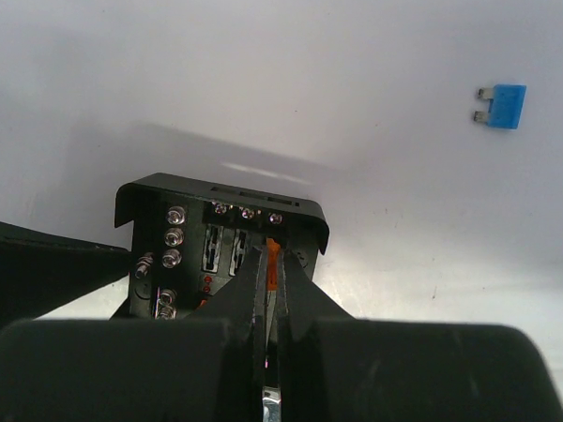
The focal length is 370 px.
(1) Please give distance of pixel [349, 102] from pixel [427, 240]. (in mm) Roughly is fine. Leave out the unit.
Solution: 77
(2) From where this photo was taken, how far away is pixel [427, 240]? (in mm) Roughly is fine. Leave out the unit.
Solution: 180
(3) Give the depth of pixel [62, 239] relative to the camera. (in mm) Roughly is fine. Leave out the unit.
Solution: 155
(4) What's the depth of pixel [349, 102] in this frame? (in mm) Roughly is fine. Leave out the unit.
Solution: 166
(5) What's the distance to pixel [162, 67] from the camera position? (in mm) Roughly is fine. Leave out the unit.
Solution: 166
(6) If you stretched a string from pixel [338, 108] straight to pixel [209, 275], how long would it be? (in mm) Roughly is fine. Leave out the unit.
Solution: 94
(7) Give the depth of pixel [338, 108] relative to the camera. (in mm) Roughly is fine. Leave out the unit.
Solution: 167
